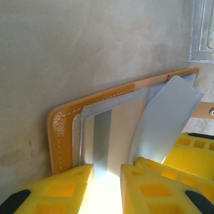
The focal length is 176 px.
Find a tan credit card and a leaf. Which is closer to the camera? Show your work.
Tan credit card: at (119, 129), depth ~ 10.4 cm
Leaf: at (166, 116), depth ~ 13.4 cm
Comparison: 10.4 < 13.4
Answer: tan credit card
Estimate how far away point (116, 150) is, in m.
0.109
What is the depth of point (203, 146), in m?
0.141
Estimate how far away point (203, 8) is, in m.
0.146
